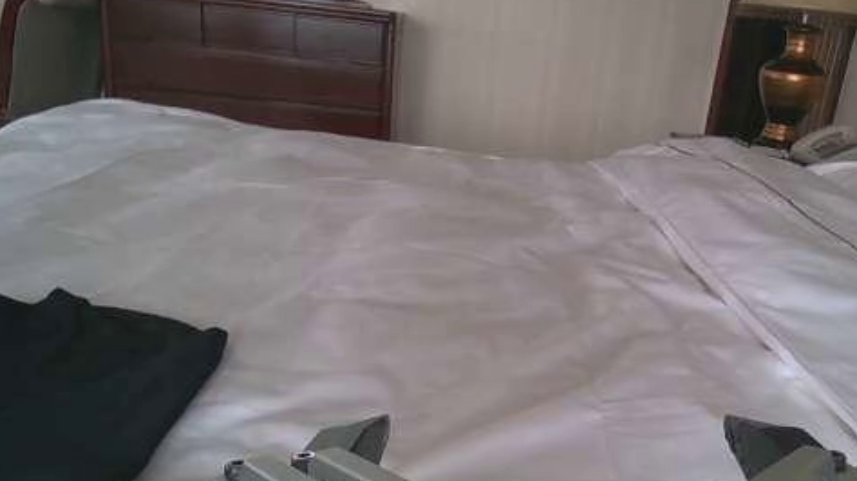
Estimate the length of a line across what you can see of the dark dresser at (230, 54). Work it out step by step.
Real size ~ 114.6 cm
Opposite edges: (104, 41), (394, 73)
Apparent size = sqrt((394 - 104)**2 + (73 - 41)**2) = 292 px
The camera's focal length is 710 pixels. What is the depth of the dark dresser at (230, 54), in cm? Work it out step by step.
Distance = focal length * real size / apparent size = 710 * 114.6 / 292 = 278.7 cm
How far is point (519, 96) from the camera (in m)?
3.523
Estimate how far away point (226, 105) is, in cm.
292.9
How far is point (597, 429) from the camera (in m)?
0.547
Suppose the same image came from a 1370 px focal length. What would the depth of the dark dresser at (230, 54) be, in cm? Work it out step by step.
Distance = focal length * real size / apparent size = 1370 * 114.6 / 292 = 537.7 cm
